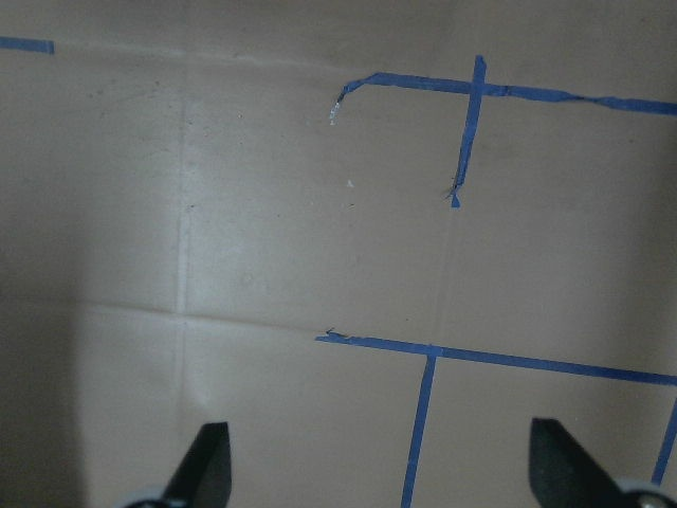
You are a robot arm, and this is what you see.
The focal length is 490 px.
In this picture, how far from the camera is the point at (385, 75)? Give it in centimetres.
It's 41.9 centimetres away.
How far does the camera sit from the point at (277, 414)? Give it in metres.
Approximately 0.496 metres.
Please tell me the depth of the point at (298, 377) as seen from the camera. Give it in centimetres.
About 48.5 centimetres.
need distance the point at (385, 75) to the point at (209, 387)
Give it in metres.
Around 0.341 metres, point to point.
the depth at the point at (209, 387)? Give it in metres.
I'd say 0.495 metres.
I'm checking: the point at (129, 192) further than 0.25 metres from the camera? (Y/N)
Y
